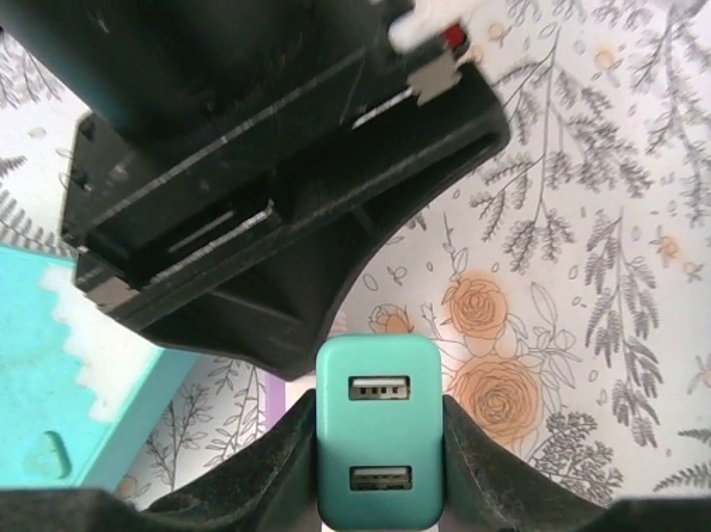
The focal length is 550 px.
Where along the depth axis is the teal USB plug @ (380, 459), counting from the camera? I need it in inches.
4.3 inches.
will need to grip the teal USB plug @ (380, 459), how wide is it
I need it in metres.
0.025 metres.
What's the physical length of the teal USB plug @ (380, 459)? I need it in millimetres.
39 millimetres.
